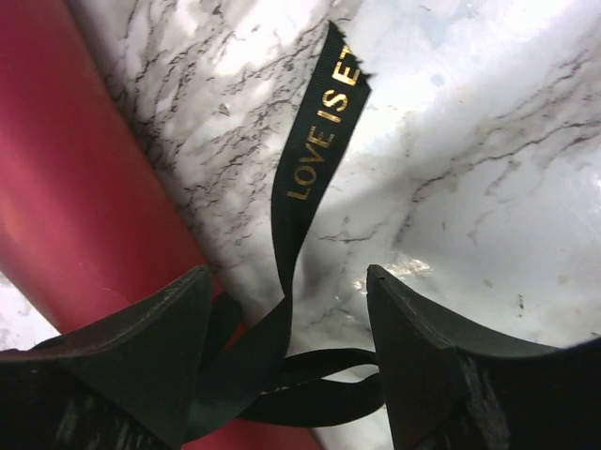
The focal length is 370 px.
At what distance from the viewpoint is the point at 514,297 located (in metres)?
0.146

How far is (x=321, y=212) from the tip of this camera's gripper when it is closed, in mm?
39

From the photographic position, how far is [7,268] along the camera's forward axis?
0.168 metres

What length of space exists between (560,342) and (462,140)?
0.089 metres

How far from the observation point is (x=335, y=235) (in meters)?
0.174

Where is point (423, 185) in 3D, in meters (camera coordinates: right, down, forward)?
(0.048, -0.017, 0.148)

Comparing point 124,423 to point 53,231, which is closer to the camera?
point 124,423

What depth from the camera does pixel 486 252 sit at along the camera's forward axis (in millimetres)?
145

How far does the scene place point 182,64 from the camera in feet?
0.599

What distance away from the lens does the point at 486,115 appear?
0.426ft

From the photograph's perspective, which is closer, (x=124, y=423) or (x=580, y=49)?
(x=124, y=423)

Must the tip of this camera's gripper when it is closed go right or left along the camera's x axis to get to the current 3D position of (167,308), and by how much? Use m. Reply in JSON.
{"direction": "left", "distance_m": 0.031}

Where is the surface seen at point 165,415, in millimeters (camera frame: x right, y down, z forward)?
(-37, 51, 99)

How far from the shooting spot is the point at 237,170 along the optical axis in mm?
188

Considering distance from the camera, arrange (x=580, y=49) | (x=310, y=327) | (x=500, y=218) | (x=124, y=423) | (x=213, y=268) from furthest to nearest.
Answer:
1. (x=213, y=268)
2. (x=310, y=327)
3. (x=500, y=218)
4. (x=580, y=49)
5. (x=124, y=423)

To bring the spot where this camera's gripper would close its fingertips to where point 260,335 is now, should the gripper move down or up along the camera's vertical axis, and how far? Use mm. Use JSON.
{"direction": "down", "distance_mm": 31}

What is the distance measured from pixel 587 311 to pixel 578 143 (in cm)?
6.3

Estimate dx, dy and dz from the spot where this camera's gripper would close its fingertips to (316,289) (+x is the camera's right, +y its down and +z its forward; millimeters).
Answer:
(13, 12, 41)

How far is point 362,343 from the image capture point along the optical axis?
188 mm

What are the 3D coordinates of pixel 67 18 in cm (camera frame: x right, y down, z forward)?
(-11.5, -10.2, 17.7)

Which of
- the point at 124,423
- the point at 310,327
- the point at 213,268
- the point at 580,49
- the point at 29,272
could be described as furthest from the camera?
the point at 213,268

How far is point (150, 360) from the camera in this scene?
0.295ft

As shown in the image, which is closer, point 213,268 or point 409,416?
point 409,416

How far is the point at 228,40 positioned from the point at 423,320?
0.483 feet

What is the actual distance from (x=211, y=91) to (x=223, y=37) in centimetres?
2.5

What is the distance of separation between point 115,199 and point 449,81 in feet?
0.480

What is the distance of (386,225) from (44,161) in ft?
0.482
